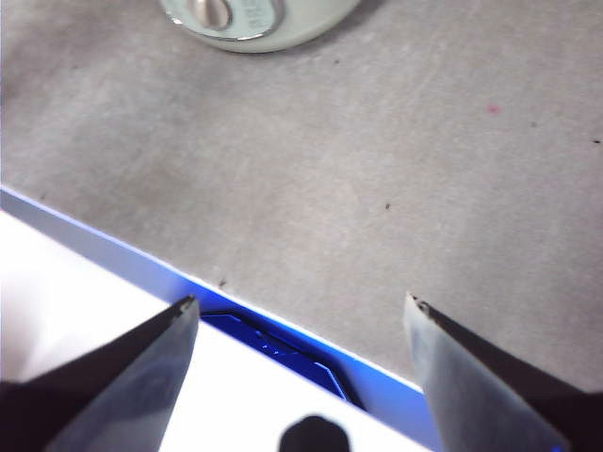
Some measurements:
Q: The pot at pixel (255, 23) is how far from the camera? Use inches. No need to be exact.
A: ~15 in
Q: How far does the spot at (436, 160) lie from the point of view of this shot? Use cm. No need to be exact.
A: ~38 cm
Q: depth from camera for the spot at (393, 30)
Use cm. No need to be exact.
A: ~43 cm
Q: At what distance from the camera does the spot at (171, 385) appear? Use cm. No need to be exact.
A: ~11 cm
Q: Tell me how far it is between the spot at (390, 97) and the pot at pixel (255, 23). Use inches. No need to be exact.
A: ~6 in
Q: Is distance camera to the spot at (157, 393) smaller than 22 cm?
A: Yes
